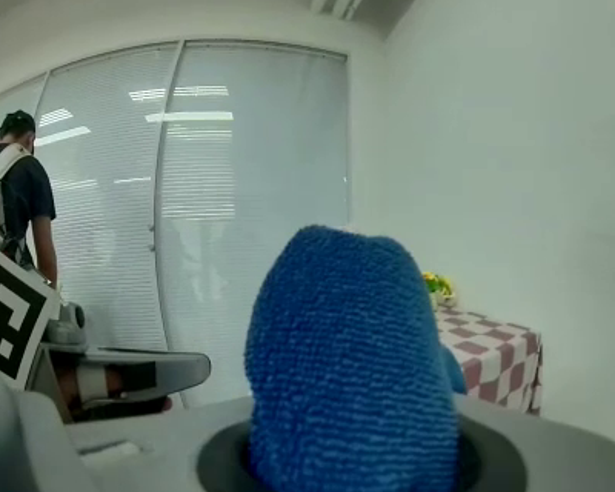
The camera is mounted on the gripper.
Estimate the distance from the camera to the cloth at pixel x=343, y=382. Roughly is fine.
6 cm
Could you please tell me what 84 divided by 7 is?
It is 12.
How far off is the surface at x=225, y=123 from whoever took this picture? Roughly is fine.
130 cm
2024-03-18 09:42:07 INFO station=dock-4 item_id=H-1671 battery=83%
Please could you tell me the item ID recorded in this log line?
H-1671
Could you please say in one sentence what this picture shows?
A wide-angle view of a room shows a blue, towel-like fabric item close to the camera, with a person and a table in the background.
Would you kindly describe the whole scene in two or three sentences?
A fuzzy blue fabric item stands in the foreground, in front of large glass panels with blinds. On the left, a person in dark clothing faces away near some grey equipment and a black-and-white marker. On the right, a table with a checked cloth and some yellow flowers stands by a pale wall.
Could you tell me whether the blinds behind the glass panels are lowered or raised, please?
The blinds are lowered.
